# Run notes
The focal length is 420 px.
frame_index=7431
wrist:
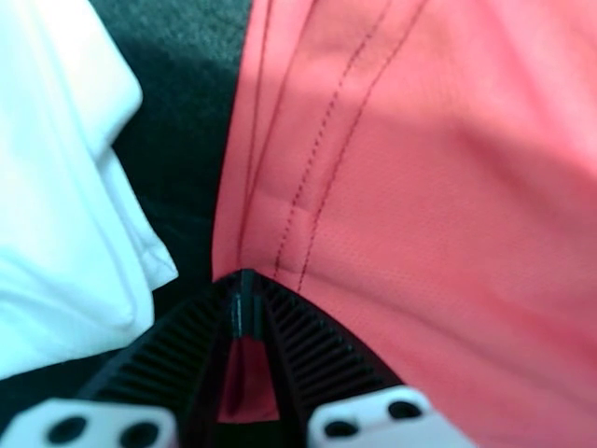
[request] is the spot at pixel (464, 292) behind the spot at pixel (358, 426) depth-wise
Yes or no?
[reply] Yes.
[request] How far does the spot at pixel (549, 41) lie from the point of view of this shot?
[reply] 11.8 centimetres.
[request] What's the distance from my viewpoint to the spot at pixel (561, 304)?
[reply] 14.2 centimetres.
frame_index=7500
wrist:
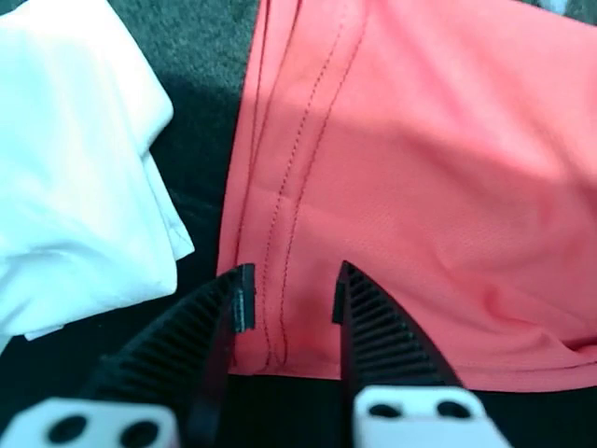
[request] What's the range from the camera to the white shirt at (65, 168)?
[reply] 13.3 centimetres.
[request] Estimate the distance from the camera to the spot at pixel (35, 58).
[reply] 12.5 centimetres.
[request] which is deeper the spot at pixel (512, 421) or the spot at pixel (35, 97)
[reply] The spot at pixel (512, 421).
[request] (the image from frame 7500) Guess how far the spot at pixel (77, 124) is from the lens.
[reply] 13.1 centimetres.
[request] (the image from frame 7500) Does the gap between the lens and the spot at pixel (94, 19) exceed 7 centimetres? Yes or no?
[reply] Yes.
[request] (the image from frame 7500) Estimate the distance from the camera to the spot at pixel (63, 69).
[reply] 12.7 centimetres.
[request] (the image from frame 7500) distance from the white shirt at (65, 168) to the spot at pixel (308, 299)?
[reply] 8.9 centimetres.
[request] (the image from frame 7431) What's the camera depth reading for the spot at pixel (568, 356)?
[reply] 14.8 centimetres.
